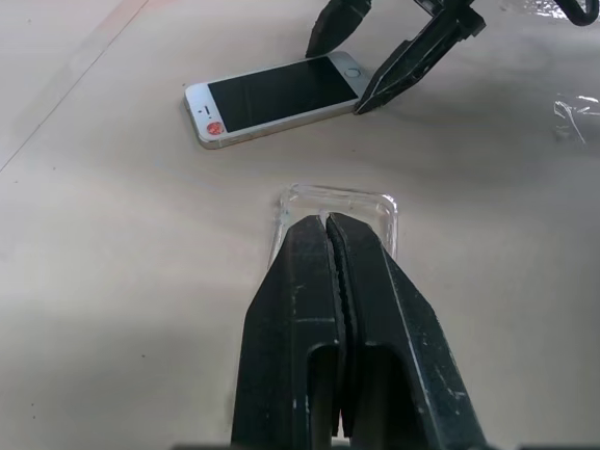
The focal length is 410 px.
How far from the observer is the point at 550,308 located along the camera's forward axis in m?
0.181

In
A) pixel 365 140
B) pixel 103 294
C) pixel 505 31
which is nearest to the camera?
pixel 103 294

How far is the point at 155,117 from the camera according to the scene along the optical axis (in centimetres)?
25.0

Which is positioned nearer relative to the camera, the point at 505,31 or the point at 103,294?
the point at 103,294

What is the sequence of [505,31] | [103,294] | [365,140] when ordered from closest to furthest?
1. [103,294]
2. [365,140]
3. [505,31]

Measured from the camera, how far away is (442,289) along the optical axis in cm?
18.6

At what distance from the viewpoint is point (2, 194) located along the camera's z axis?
216 millimetres

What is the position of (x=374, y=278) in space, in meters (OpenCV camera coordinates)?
(0.013, 0.009, 0.070)

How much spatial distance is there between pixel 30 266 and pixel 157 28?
0.210 metres

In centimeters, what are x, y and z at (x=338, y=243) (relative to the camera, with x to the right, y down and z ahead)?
(0.7, 0.4, 7.9)

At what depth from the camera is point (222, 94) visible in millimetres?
259

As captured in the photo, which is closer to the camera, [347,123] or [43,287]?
[43,287]

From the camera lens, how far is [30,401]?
0.156 meters

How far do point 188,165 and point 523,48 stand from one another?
9.84 inches

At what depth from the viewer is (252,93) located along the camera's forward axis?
0.259 meters

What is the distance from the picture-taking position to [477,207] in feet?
0.695

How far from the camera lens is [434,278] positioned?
189mm

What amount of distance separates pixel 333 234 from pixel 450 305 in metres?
0.120

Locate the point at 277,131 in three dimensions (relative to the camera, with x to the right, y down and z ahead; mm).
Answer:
(-14, -56, 243)

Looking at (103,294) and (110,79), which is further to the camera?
(110,79)

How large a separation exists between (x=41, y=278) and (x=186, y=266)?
0.068 meters

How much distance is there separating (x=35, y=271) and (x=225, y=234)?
90 mm

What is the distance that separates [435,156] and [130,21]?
25.9cm
